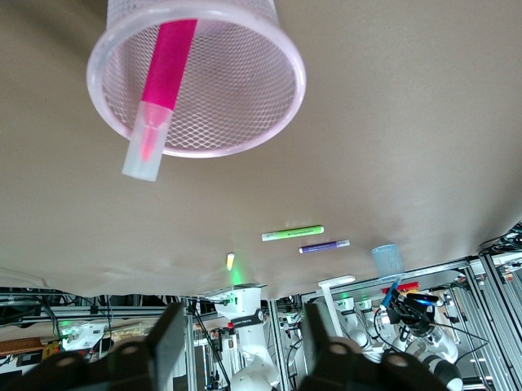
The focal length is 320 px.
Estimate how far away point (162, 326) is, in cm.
13.1
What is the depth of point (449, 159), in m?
0.461
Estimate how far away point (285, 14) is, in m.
0.207
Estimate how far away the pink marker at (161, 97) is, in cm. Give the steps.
True size ≈ 1.6 cm
Edge pixels: (143, 93), (175, 101)
Size in pixels = sqrt((175 - 143)^2 + (101 - 93)^2) = 33 px
Distance from the camera = focal length * true size / size in pixels = 320 * 1.6 / 33 = 15.5 cm
